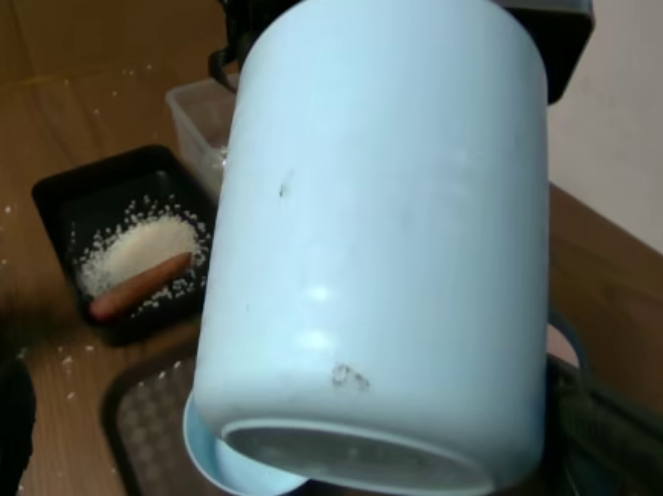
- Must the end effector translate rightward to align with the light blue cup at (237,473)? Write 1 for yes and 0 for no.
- 0
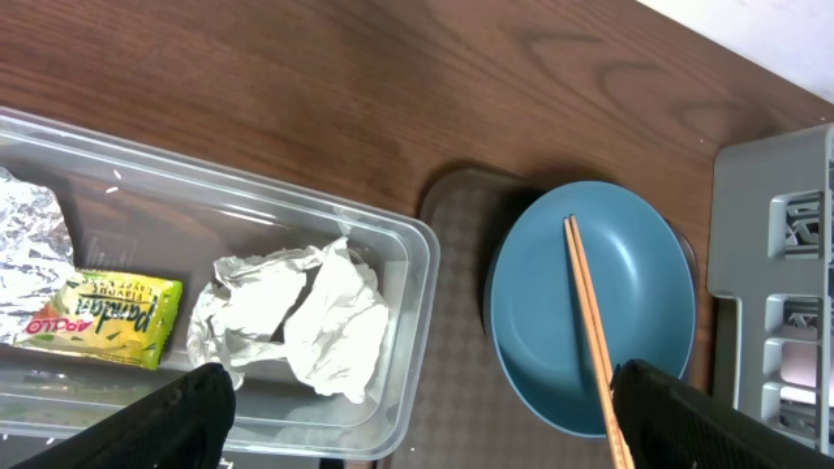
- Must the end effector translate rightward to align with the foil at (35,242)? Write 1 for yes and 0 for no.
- 0
